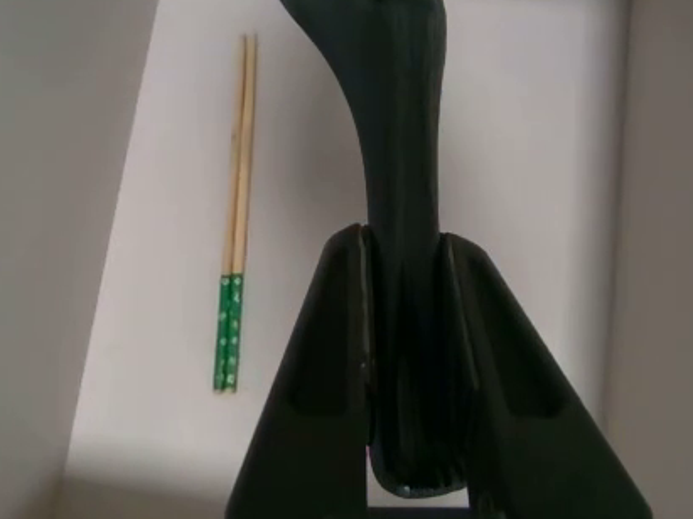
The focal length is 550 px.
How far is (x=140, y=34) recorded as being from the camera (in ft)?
1.075

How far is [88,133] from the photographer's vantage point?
293 millimetres

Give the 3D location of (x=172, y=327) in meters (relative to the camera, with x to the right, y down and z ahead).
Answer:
(-0.100, 0.040, 0.319)

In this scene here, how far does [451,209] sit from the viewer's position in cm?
31.0

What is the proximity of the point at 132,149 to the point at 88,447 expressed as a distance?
17.6cm

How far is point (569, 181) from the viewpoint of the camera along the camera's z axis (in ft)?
1.002

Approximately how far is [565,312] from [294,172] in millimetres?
173

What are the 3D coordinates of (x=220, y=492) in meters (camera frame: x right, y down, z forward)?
(-0.070, 0.129, 0.302)

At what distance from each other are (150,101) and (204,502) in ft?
0.774

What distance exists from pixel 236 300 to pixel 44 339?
0.098m

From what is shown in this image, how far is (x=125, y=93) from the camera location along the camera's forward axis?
1.054 feet

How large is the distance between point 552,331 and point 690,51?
151 mm

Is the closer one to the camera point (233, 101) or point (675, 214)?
point (675, 214)

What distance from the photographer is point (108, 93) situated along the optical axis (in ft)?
1.001

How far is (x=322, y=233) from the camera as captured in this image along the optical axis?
1.040ft

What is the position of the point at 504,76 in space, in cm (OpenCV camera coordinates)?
(9.3, -10.7, 31.7)

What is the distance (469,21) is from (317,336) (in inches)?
11.17

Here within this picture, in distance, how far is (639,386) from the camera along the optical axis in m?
0.258

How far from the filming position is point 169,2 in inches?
13.36
